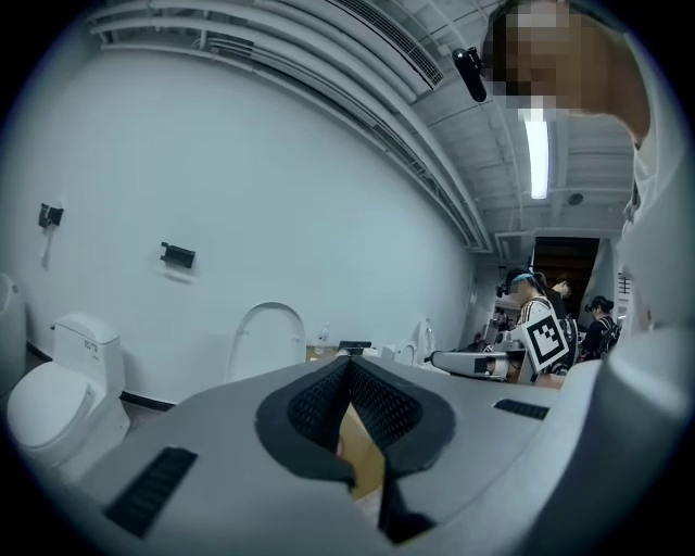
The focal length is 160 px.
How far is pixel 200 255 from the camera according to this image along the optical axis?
70.4 centimetres

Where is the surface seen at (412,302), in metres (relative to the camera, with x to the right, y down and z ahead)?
(0.728, 0.278, 1.748)

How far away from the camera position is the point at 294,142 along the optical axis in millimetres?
926

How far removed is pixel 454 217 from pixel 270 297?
2.50 metres

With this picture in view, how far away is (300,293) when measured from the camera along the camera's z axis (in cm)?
104.5

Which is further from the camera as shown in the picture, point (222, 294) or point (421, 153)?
point (421, 153)

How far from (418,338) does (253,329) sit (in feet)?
5.73

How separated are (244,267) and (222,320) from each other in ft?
1.10

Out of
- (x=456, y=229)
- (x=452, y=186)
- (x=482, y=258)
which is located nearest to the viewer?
(x=452, y=186)

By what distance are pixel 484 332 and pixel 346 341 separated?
15.431ft

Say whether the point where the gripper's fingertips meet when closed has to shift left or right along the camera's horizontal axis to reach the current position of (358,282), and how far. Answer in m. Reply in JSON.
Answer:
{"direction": "right", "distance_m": 0.087}

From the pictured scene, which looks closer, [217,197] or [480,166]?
[217,197]

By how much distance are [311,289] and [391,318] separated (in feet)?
2.94

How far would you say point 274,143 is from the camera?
2.791 ft

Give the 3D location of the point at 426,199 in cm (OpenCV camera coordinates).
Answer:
(101.3, -100.6, 186.1)

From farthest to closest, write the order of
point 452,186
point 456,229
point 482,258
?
point 482,258 → point 456,229 → point 452,186

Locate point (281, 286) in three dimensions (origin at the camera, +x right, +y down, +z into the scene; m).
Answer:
(-0.405, 0.053, 0.975)

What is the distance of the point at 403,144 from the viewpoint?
127.0 cm

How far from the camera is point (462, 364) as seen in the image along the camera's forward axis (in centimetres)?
17.4

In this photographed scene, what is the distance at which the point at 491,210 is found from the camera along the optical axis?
199.3 centimetres

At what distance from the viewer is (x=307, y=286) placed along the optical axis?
1.07 meters

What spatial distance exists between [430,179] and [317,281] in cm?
180.1

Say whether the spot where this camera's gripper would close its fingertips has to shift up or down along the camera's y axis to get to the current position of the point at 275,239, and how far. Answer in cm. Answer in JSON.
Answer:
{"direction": "up", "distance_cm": 28.6}

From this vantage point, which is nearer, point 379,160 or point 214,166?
point 214,166

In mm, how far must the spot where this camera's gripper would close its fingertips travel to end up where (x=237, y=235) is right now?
985

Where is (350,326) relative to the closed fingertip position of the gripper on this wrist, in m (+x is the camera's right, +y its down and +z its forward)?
(0.018, 0.338, 1.170)

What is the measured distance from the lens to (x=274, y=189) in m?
0.90
